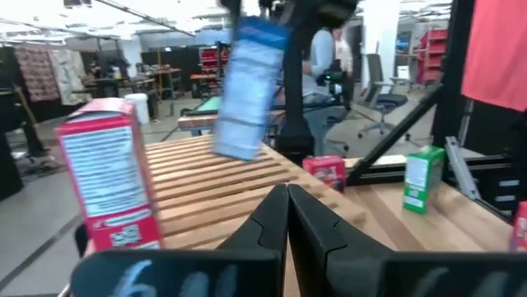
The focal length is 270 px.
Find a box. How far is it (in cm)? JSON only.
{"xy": [423, 173], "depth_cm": 50.5}
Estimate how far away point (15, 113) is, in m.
3.322
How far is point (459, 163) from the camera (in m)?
0.604
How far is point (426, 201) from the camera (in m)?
0.521
